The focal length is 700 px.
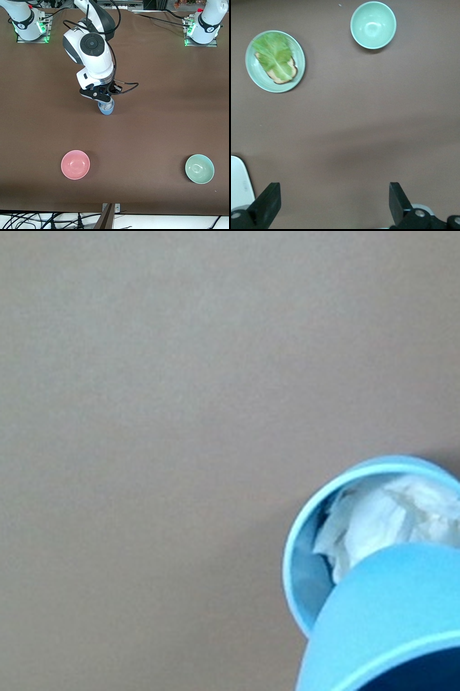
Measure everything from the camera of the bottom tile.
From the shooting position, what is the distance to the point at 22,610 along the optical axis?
1.293 feet

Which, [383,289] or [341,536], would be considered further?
[383,289]

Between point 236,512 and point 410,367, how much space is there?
4.43 inches

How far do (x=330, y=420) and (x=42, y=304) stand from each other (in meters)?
0.15

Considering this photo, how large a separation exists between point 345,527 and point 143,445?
12.0 centimetres

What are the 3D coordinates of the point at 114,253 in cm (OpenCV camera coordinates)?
(-5.4, -10.0, 35.7)

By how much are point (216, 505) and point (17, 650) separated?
14.0cm

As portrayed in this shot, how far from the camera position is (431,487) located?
10.55 inches

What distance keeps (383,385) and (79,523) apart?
0.17 m

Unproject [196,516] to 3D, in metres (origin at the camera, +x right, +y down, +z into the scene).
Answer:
(-0.016, 0.029, 0.364)

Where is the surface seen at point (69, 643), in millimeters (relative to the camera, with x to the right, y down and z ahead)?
(-85, 99, 390)

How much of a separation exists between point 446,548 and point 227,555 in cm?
16.4

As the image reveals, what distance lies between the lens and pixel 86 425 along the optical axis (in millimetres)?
372

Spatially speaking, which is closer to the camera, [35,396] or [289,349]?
[289,349]

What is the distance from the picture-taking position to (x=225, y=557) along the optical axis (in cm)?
36.3

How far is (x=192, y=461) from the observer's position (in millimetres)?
361

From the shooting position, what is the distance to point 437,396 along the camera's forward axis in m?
0.33

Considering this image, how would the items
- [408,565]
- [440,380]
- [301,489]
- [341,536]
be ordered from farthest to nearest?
[301,489]
[440,380]
[341,536]
[408,565]

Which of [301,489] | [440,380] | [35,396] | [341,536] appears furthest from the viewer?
[35,396]

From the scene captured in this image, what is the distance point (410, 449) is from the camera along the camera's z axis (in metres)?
0.33

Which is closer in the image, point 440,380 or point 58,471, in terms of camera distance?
point 440,380

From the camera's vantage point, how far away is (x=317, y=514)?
29.4 centimetres

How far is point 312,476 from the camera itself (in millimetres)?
347
